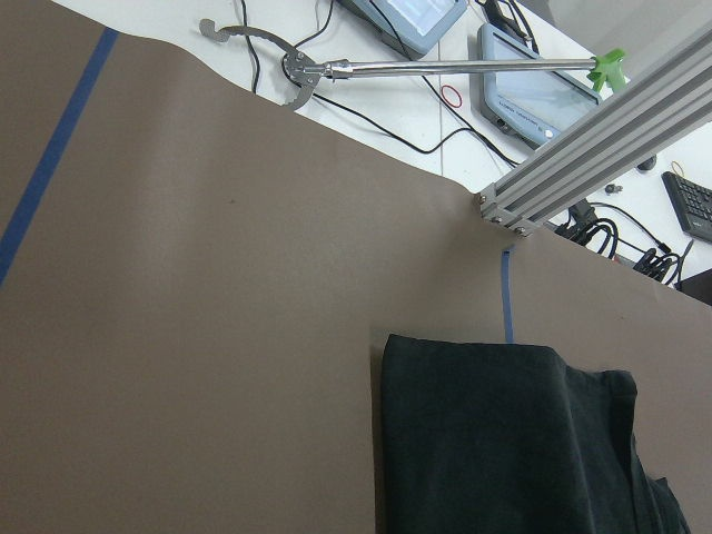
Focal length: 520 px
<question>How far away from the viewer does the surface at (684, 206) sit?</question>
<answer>In this image, the depth of the surface at (684, 206) is roughly 40.5 inches.</answer>
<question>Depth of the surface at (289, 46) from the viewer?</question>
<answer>In this image, the depth of the surface at (289, 46) is roughly 24.8 inches.</answer>
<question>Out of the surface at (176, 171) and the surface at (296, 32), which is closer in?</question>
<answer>Between the surface at (176, 171) and the surface at (296, 32), the one closer to the camera is the surface at (176, 171).</answer>
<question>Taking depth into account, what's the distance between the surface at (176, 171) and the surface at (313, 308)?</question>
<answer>The surface at (176, 171) and the surface at (313, 308) are 5.6 inches apart.</answer>
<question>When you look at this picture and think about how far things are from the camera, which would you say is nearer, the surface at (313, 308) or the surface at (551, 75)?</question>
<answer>Of the surface at (313, 308) and the surface at (551, 75), the lower depth value goes to the surface at (313, 308).</answer>
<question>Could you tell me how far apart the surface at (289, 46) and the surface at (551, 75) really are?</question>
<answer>The segment joining the surface at (289, 46) and the surface at (551, 75) has a length of 21.7 inches.</answer>
